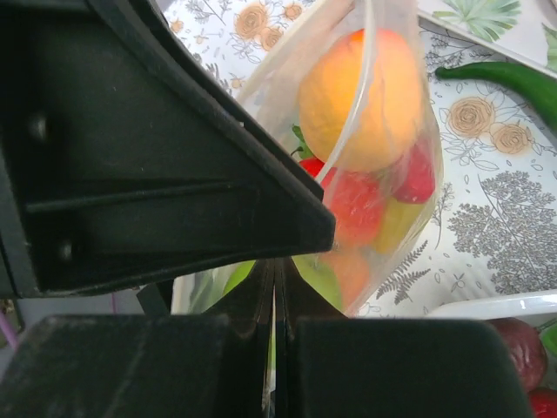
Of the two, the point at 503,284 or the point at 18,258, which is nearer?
the point at 18,258

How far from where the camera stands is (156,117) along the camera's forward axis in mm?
81

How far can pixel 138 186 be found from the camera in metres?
0.085

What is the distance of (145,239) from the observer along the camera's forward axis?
0.095m

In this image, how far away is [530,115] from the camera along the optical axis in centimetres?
30.6

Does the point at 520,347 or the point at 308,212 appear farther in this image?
the point at 520,347

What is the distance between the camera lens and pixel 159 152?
0.085 meters

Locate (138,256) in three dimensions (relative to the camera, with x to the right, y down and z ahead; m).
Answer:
(-0.039, 0.012, 0.095)

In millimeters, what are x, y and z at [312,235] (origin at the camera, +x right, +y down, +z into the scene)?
(10, 7, 104)

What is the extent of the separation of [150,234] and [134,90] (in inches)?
1.49

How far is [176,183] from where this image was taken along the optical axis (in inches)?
3.47

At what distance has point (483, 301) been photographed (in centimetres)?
22.7

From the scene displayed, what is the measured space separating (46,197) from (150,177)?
0.023m

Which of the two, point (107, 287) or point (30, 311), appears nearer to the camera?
point (107, 287)

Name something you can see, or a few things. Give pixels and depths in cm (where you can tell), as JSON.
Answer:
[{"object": "green vegetable", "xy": [514, 78], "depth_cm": 29.5}, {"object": "zipper strip", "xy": [362, 97]}, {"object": "bag", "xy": [383, 192]}]

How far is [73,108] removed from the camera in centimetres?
7.7

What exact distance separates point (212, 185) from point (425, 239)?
298 mm

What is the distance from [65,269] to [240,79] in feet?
1.255
